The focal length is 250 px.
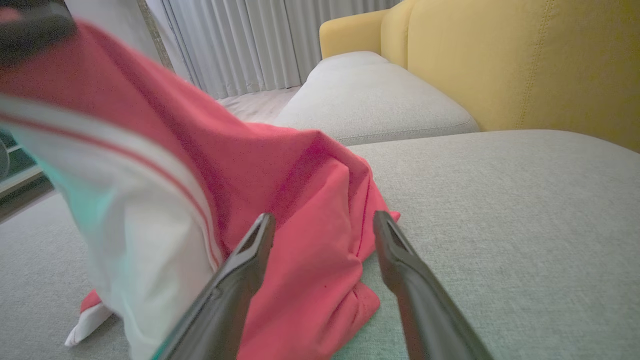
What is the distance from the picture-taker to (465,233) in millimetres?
208

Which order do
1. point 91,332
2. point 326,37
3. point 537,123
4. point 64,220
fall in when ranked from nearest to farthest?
point 91,332 < point 64,220 < point 537,123 < point 326,37

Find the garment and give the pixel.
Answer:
[280, 199]

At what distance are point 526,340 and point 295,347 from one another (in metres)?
0.134

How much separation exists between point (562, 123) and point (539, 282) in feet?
1.589

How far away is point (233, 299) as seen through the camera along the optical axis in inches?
2.78

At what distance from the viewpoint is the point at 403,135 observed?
556mm

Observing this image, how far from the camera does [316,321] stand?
140 mm

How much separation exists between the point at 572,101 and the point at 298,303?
61.6cm

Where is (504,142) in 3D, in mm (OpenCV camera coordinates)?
(267, -84, 353)

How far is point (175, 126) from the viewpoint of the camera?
12.8 centimetres

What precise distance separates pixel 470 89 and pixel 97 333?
0.825 meters

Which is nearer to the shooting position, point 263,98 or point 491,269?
point 491,269

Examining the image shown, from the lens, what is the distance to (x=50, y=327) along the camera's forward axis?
197 mm

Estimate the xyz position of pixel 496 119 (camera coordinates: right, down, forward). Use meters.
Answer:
(0.391, -0.180, 0.539)

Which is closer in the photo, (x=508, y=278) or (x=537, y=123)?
(x=508, y=278)

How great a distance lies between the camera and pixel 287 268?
14.5 cm

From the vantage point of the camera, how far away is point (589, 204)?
0.707 feet
